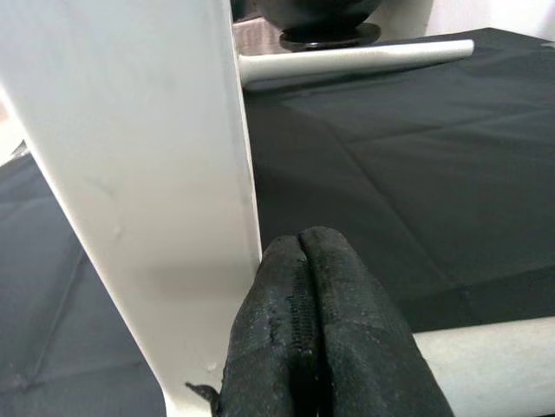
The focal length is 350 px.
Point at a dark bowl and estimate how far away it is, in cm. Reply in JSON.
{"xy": [293, 16], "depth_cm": 93.6}
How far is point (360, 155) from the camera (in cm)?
36.1
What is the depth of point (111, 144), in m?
0.068
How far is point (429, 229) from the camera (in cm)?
25.9
